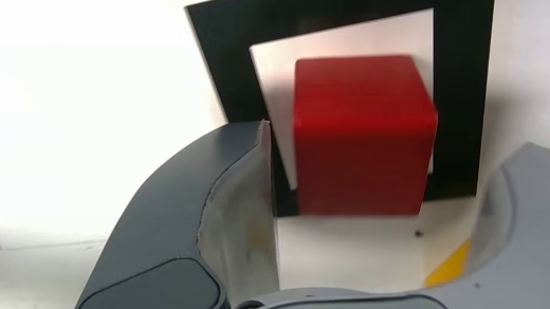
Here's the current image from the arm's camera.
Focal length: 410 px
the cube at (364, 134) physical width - 4.0 cm
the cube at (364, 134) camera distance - 11.7 cm
